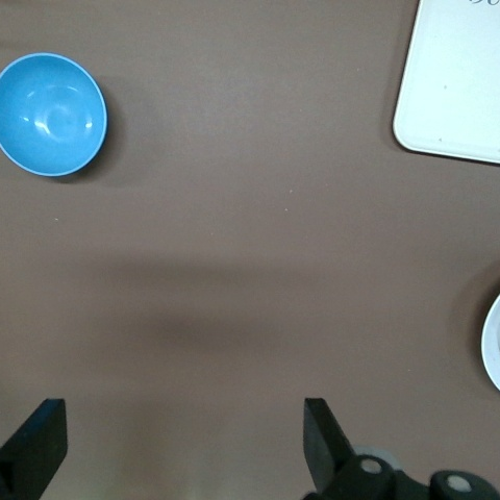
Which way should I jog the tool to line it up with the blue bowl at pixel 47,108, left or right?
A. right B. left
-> B
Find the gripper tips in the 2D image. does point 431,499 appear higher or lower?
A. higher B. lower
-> B
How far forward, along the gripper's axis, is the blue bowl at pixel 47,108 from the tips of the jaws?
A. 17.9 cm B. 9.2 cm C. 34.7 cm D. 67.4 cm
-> C
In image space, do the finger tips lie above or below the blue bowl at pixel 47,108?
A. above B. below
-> B
